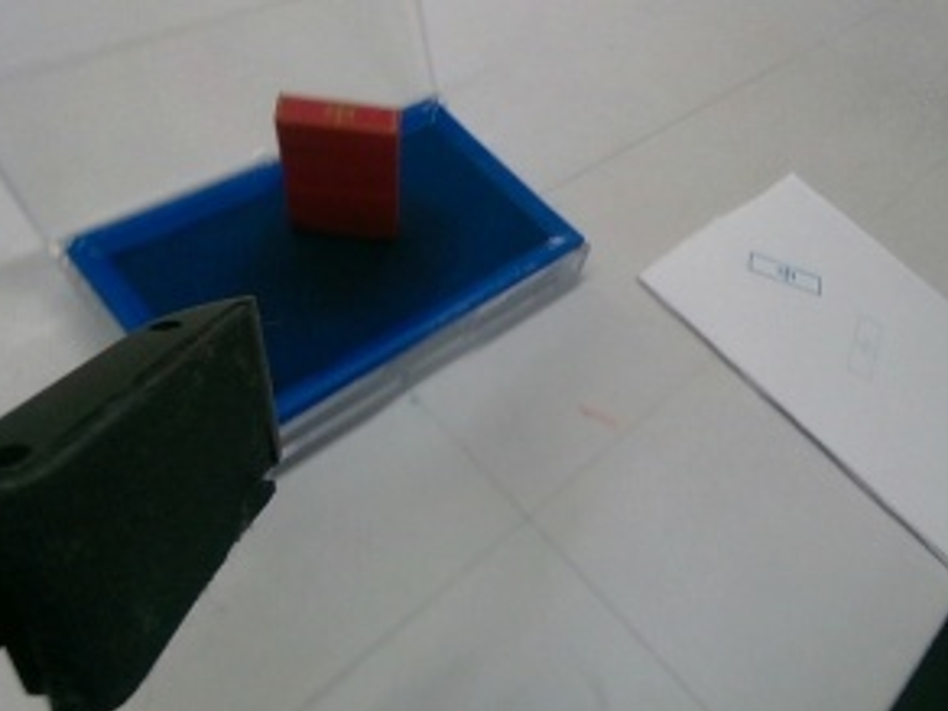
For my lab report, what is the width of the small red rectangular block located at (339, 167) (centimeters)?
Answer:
3.2 centimeters.
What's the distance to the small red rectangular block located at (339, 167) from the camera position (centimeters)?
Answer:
20.0 centimeters.
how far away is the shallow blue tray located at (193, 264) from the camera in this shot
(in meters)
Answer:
0.206 meters.
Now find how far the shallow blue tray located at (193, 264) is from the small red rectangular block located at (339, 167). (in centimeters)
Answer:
5.3 centimeters.
